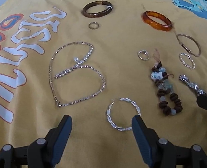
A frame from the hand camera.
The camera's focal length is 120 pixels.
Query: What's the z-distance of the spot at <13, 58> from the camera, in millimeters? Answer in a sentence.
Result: Relative to the camera, the spot at <13, 58> sits at a depth of 172 millimeters.
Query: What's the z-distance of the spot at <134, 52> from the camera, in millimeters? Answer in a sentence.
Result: Relative to the camera, the spot at <134, 52> sits at a depth of 189 millimeters.
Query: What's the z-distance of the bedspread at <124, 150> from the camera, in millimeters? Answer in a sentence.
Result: Relative to the camera, the bedspread at <124, 150> sits at a depth of 114 millimeters.
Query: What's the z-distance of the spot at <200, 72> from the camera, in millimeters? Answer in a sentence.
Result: Relative to the camera, the spot at <200, 72> sits at a depth of 179 millimeters.
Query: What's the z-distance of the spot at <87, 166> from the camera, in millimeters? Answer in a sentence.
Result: Relative to the camera, the spot at <87, 166> sits at a depth of 104 millimeters.
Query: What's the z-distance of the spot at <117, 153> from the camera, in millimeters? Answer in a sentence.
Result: Relative to the camera, the spot at <117, 153> sits at a depth of 112 millimeters.
